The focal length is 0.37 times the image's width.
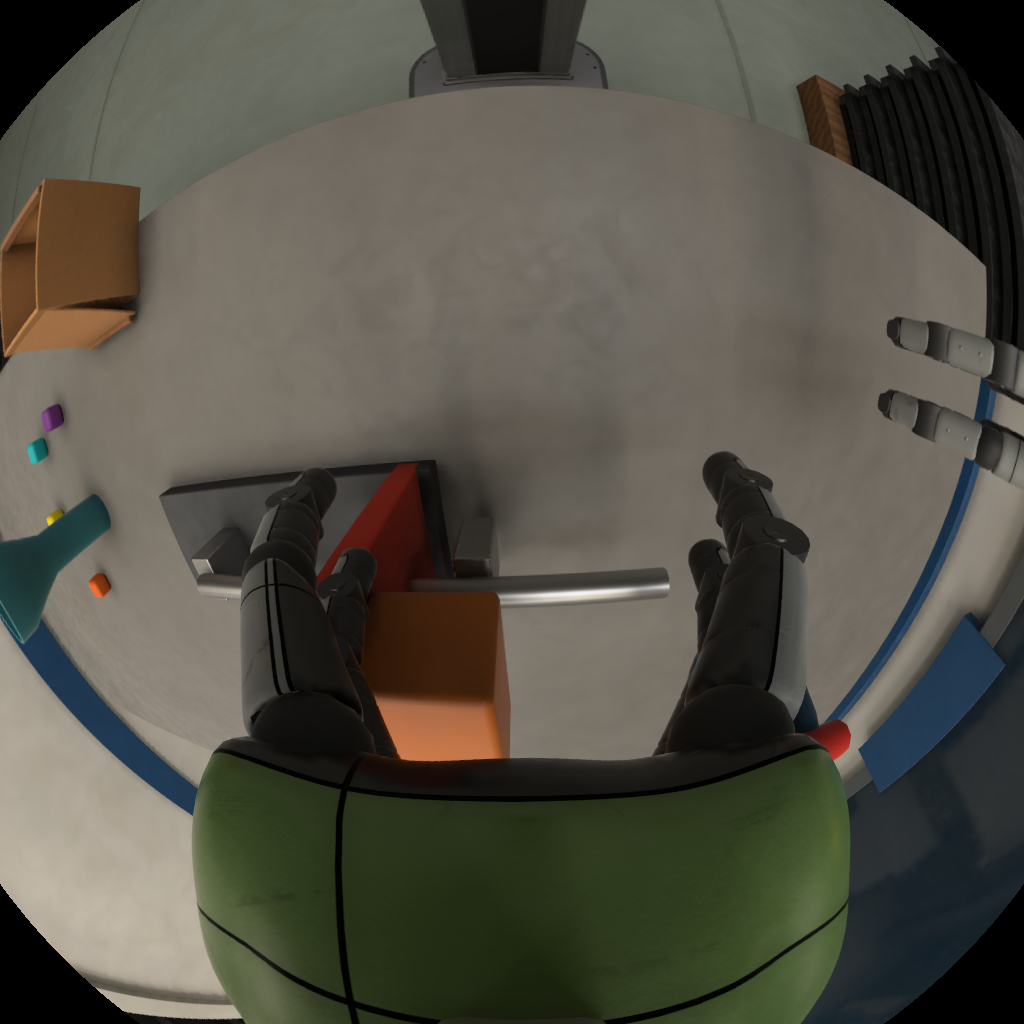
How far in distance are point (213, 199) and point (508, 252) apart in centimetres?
25.7

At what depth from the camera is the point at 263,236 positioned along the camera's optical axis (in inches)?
7.39

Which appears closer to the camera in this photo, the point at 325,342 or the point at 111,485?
the point at 325,342

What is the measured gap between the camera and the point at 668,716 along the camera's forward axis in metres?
0.442

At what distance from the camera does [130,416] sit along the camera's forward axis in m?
0.246

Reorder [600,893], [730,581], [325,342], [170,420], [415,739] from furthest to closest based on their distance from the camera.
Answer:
[170,420]
[325,342]
[415,739]
[730,581]
[600,893]

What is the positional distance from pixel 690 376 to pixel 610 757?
1.788 ft

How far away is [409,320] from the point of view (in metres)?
0.227

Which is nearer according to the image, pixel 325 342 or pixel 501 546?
pixel 325 342

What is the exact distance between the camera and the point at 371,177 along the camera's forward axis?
17.5cm

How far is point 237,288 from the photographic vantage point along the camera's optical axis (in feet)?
0.673

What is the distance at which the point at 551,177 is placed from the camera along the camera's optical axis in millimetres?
179

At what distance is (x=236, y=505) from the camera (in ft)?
0.885

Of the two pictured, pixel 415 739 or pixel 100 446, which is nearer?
pixel 415 739

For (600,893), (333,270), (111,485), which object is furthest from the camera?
(111,485)

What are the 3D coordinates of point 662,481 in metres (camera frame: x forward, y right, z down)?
(0.280, 0.117, -0.024)

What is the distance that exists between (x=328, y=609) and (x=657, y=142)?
329 mm

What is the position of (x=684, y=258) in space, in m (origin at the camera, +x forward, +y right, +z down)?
(0.201, 0.117, -0.172)

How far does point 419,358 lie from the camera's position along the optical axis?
0.240 meters

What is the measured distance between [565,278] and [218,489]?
1.055ft

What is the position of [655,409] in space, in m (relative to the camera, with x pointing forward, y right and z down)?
(0.254, 0.103, -0.074)

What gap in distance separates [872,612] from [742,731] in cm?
61.1

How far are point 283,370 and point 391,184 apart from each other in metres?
0.157
